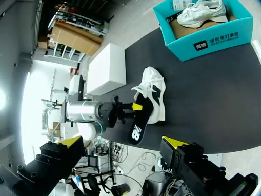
Depth to the shoe at (155, 89), please.
495 mm
Depth to the insole at (139, 127), please.
378 mm
Depth to the point at (63, 92), please.
3246 mm
Depth to the point at (41, 81), please.
3472 mm
Depth to the point at (124, 101), please.
734 mm
